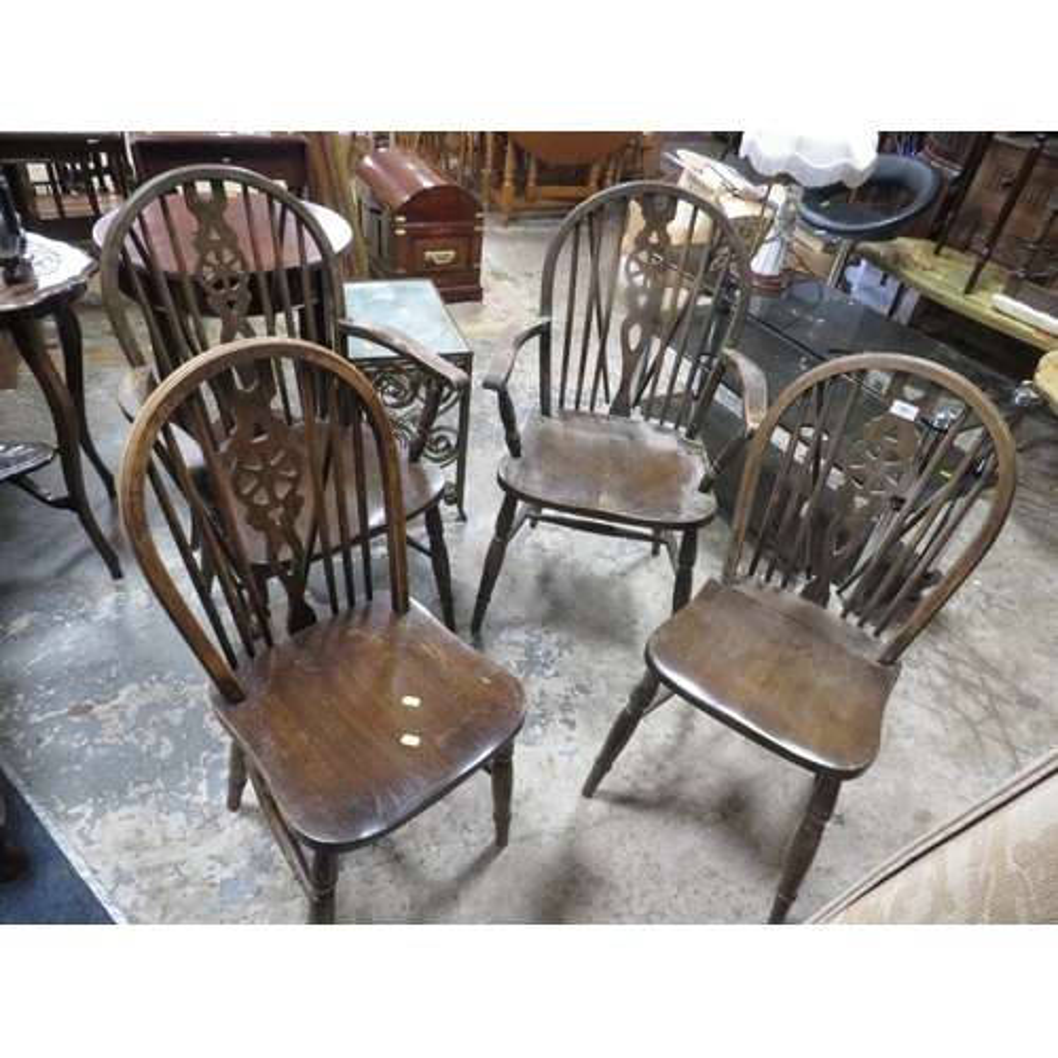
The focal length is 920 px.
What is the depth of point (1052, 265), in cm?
269.6
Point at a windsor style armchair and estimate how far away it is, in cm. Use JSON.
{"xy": [627, 375], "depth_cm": 172.3}
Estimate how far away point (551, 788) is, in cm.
152.4
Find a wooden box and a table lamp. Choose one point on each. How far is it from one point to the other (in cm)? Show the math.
Wooden box: pixel (420, 223), depth ≈ 272.9 cm
Table lamp: pixel (800, 174), depth ≈ 203.9 cm
Difference in the image plane ≈ 93.3 cm
Depth difference = 272.9 − 203.9 = 69.0 cm
Straight-line distance = √(difference in the image plane² + depth difference²) = √(93.3² + 69.0²) = 116.0 cm
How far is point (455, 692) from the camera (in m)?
1.215
